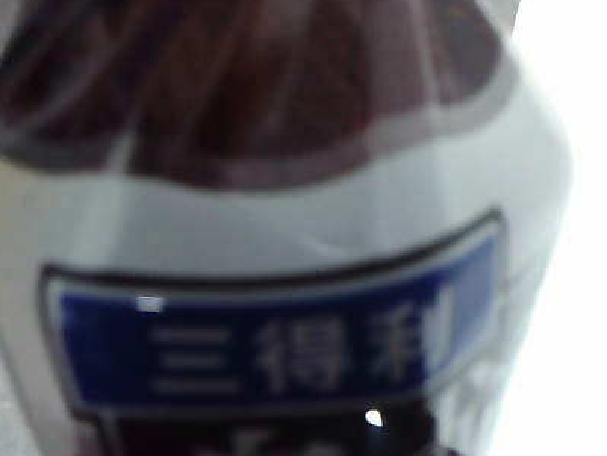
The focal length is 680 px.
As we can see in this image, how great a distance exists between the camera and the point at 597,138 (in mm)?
592

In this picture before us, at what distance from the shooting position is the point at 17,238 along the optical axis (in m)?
0.271

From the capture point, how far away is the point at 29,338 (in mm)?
289

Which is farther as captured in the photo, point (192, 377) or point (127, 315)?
point (127, 315)

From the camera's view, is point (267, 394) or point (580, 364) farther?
point (580, 364)

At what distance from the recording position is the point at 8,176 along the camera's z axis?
0.841 ft

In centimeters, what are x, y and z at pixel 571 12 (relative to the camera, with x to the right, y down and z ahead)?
(21.0, -16.9, 55.5)

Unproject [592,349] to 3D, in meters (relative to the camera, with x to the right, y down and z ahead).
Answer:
(0.290, 0.122, 0.696)

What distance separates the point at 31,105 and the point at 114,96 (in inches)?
1.27

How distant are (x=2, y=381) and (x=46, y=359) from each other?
0.019 meters

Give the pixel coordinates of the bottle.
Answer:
[255, 288]

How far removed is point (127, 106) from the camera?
0.275m

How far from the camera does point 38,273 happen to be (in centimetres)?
28.3

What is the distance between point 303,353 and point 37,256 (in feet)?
0.647

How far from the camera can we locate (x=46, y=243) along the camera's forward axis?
277 mm

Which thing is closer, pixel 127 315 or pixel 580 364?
pixel 127 315

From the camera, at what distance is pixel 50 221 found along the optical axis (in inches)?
10.79

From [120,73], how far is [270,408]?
203 mm
